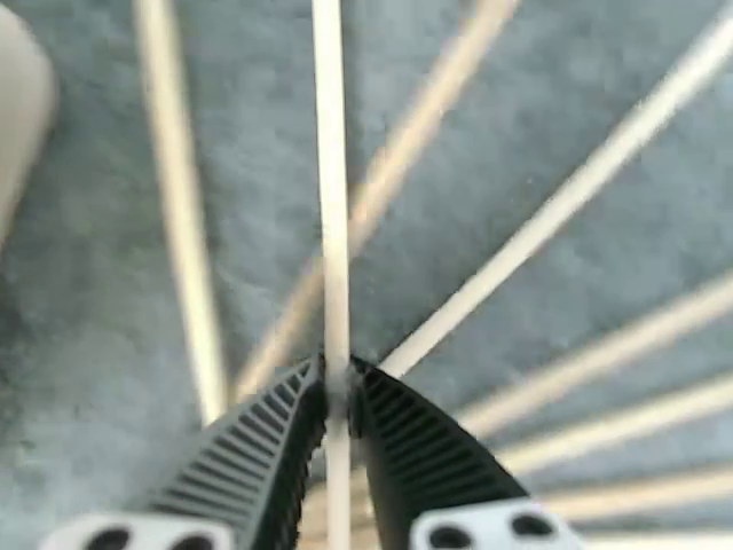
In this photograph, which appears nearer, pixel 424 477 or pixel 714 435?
pixel 424 477

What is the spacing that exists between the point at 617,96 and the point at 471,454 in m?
0.07

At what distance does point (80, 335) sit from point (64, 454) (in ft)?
0.11

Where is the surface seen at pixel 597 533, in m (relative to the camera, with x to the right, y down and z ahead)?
(0.060, 0.065, 0.129)

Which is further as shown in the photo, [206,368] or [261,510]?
[206,368]

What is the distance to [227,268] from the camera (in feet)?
0.34

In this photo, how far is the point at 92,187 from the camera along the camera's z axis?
0.10 m

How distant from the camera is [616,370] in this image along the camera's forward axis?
11.1 cm

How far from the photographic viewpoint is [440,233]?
100mm

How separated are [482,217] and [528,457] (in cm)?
6.0

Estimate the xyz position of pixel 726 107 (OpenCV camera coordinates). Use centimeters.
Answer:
(6.4, -2.8, 8.9)

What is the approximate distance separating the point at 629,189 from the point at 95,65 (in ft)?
0.31

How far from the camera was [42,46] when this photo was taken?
8.6 centimetres

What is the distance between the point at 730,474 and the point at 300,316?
10.6cm

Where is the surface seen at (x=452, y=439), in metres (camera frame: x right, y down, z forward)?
(0.017, 0.030, 0.090)

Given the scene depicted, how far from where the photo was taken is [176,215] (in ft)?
0.32

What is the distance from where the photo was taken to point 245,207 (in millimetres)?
98

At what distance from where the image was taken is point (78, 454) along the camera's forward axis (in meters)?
0.12

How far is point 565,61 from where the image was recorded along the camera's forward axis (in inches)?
3.46

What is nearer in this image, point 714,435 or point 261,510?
point 261,510

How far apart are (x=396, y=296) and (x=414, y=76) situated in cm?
4.2
